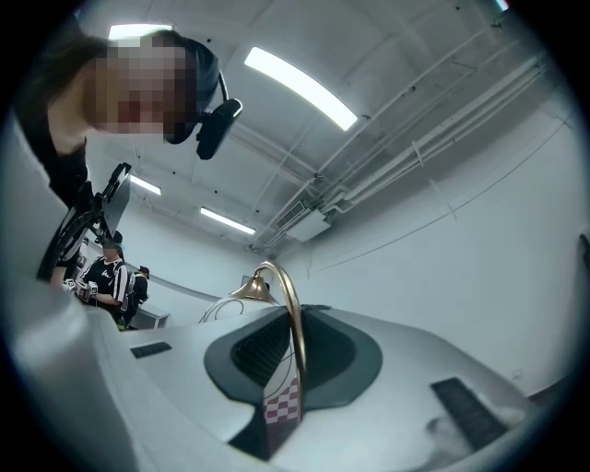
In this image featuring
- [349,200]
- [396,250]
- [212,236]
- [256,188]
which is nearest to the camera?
[396,250]

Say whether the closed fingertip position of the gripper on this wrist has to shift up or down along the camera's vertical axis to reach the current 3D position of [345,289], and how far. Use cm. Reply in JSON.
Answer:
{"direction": "down", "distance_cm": 80.2}

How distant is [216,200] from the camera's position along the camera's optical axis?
2.934m

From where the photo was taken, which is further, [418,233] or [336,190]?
[336,190]

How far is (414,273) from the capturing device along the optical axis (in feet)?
4.094

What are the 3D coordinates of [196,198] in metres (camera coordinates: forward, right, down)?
(2.862, -2.371, -0.844)

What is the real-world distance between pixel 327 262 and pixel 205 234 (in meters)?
3.375

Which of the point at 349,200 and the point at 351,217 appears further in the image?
the point at 351,217

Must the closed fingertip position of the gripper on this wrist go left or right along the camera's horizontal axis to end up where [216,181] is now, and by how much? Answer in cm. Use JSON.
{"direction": "left", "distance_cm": 162.7}

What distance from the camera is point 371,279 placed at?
169.3 centimetres

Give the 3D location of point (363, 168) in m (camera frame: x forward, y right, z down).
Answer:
(2.197, 1.220, -1.174)

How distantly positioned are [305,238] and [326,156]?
1.676 meters

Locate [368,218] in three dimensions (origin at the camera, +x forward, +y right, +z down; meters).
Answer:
(2.100, 1.188, -0.257)

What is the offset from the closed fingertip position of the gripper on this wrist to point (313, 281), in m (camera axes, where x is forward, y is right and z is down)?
(2.527, 0.370, 0.894)

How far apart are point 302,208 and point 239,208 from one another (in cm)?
170.6

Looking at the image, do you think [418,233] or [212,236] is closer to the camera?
[418,233]

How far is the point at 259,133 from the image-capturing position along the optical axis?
1.857 metres

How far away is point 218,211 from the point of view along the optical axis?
3217mm

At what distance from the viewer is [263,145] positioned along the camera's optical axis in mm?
2011

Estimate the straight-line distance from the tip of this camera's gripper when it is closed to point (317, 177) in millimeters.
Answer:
1816

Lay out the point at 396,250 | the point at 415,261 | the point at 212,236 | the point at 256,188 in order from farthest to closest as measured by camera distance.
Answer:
1. the point at 212,236
2. the point at 256,188
3. the point at 396,250
4. the point at 415,261

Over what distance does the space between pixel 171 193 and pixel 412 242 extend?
4817mm

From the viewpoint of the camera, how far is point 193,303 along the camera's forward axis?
8.948ft

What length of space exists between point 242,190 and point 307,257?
203.7cm

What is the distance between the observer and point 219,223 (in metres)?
3.526

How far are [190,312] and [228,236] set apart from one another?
2.289 metres

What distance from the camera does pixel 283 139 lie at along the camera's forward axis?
194.7 centimetres
